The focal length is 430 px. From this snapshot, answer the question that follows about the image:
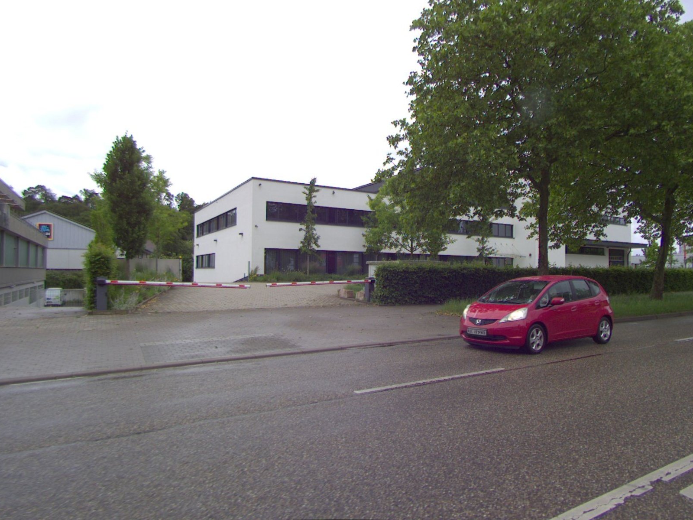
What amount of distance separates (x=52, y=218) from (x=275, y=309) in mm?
64895

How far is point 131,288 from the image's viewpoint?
16302 millimetres

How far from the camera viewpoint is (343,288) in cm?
1974

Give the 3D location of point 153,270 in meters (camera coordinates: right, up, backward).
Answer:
(-11.24, -0.57, -24.72)

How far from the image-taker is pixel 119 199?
17474mm

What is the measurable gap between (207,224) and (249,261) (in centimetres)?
1463

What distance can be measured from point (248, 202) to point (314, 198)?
206 inches

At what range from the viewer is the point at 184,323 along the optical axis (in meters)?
11.5

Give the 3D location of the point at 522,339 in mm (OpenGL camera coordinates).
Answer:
(3649, -1588, -8890)

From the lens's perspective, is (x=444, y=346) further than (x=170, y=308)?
No

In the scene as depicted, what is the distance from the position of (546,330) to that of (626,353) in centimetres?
140

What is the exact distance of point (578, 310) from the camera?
933cm

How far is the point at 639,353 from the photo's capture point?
7887 mm

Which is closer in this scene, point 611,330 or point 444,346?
point 444,346

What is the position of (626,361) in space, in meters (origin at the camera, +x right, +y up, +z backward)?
(4.75, -1.65, -7.30)

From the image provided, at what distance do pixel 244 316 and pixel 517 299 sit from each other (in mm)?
7806

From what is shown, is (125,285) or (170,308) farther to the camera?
(125,285)

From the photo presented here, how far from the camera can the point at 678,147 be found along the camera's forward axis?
11.9 metres

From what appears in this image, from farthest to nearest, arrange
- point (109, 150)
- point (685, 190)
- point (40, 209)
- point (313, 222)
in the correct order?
point (40, 209) → point (313, 222) → point (685, 190) → point (109, 150)

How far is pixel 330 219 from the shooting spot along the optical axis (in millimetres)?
34262

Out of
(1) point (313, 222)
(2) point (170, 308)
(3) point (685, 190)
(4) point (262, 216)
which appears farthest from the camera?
(1) point (313, 222)

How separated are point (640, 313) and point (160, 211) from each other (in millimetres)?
22474

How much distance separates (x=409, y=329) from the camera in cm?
1141
